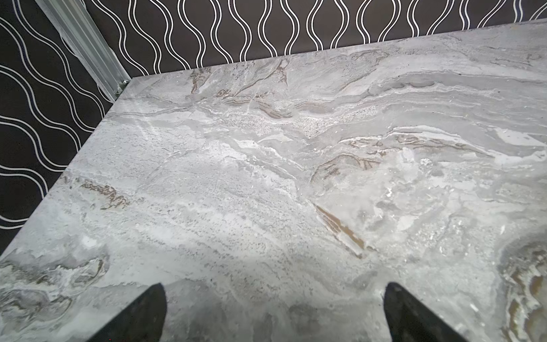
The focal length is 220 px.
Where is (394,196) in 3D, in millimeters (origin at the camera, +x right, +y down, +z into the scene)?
(99, 19, 181)

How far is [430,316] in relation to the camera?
0.072 metres

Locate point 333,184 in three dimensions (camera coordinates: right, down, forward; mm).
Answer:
(53, 11, 197)

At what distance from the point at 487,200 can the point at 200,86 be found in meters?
0.351

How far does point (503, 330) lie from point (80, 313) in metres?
0.264

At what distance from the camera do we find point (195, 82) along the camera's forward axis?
0.347 m

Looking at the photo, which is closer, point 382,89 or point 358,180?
point 358,180

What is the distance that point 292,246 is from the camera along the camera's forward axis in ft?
0.549

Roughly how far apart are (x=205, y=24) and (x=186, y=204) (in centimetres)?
30.9

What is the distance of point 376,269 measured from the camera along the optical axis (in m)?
0.149

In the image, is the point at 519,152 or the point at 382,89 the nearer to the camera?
the point at 519,152

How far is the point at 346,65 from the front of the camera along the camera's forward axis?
0.319m

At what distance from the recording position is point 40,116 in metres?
0.303

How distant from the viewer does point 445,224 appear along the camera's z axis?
162mm

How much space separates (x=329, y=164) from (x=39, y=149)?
14.64 inches

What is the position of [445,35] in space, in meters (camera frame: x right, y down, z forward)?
(0.264, -0.193, 0.337)

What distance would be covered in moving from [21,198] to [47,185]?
3.2cm

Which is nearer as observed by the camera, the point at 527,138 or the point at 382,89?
the point at 527,138

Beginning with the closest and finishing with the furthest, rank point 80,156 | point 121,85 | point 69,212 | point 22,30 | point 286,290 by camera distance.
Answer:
point 286,290 < point 69,212 < point 80,156 < point 22,30 < point 121,85

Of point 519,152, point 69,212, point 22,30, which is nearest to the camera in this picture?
point 519,152

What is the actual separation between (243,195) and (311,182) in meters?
0.062

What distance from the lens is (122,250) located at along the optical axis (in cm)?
18.5

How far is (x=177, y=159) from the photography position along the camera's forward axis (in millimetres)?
244
